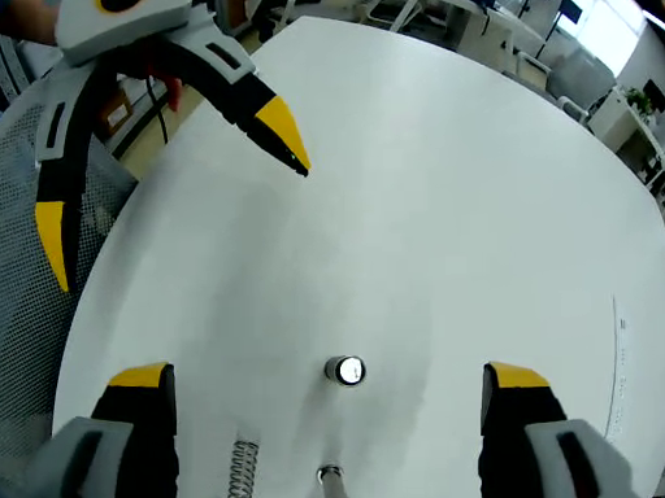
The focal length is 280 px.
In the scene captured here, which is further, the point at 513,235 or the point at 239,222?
the point at 513,235

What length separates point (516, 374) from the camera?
0.079m

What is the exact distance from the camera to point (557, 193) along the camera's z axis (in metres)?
0.268

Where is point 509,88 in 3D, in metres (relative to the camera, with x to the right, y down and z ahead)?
(0.345, -0.306, 0.376)

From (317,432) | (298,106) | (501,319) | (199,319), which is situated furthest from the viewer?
(298,106)

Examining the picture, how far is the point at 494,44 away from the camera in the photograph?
4.956 feet

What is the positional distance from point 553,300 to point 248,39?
8.416ft

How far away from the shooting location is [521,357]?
179mm

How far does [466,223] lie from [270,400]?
0.216 metres

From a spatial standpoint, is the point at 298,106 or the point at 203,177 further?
the point at 298,106

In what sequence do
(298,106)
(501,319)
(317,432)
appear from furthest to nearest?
(298,106) > (501,319) > (317,432)

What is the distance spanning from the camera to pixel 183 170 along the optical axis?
8.71 inches

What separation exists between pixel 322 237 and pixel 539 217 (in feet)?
0.818

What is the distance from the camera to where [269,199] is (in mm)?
217

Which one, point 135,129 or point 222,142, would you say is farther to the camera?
point 135,129

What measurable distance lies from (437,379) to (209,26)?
282 mm

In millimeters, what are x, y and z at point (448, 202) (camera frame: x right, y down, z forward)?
(108, -42, 235)

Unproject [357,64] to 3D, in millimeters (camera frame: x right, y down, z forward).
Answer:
(37, -266, 326)

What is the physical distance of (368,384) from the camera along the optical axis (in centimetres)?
16.6

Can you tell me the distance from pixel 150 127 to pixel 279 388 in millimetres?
1618

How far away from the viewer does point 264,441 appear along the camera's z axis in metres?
0.143

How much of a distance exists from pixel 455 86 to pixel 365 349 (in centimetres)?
39.4

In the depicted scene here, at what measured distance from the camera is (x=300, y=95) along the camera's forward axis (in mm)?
279
